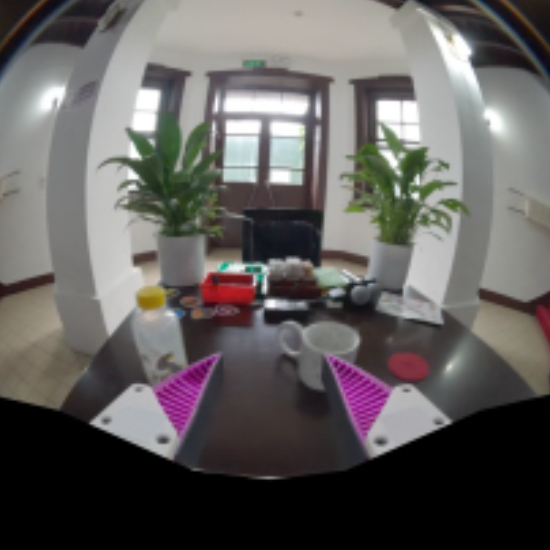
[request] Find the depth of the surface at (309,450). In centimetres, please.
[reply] Approximately 23.6 cm.
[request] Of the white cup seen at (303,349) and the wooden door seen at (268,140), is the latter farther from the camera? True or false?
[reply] true
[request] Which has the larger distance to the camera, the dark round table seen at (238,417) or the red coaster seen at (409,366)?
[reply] The red coaster lies farther out.
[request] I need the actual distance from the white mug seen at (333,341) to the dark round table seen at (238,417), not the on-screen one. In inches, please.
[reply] About 8.0 in, straight-line.
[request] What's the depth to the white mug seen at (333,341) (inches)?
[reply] About 15.5 in from the camera.
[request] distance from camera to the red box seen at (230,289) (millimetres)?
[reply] The depth is 600 mm.
